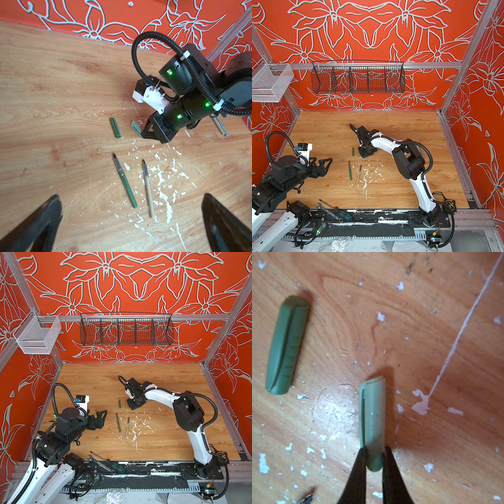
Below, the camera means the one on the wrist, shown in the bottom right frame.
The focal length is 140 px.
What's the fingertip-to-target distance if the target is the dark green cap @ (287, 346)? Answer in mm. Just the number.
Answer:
83
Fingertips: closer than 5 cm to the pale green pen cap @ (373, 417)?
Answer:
Yes
